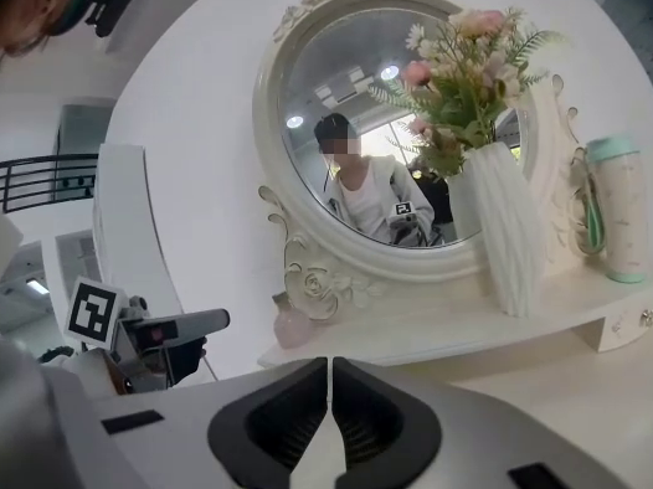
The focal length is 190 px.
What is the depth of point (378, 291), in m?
0.332
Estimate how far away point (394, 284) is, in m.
0.317
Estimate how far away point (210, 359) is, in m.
0.762
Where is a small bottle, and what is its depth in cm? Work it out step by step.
Position in the image: (294, 328)
Edges: (274, 325), (303, 314)
Apparent size = sqrt((303 - 274)^2 + (325 - 314)^2) = 31 px
True size ≈ 6.0 cm
Depth = focal length * true size / apparent size = 190 * 6.0 / 31 = 36.8 cm
